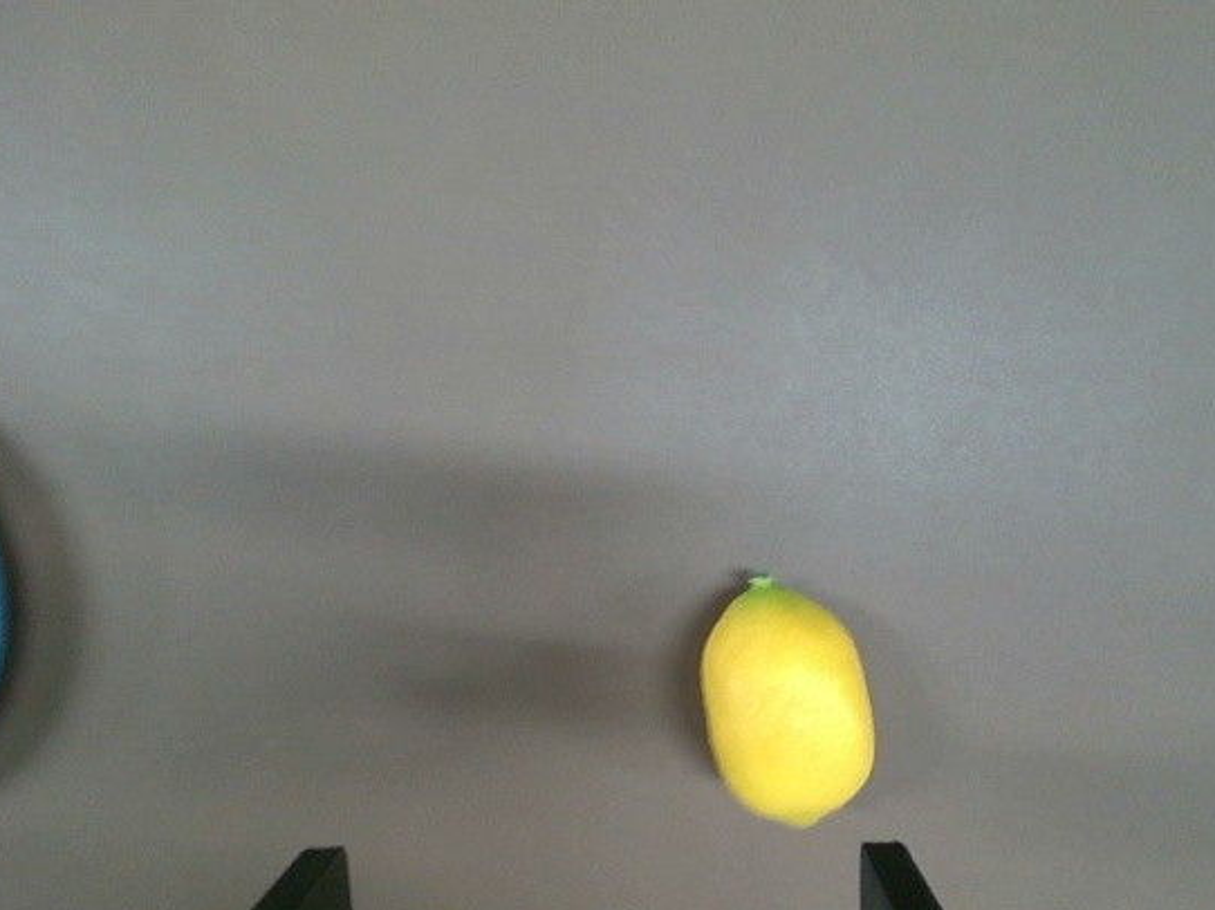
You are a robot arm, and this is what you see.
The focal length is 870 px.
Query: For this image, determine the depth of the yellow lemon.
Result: 284 millimeters
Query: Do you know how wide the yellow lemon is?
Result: 56 millimeters
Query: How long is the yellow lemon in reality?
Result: 88 millimeters
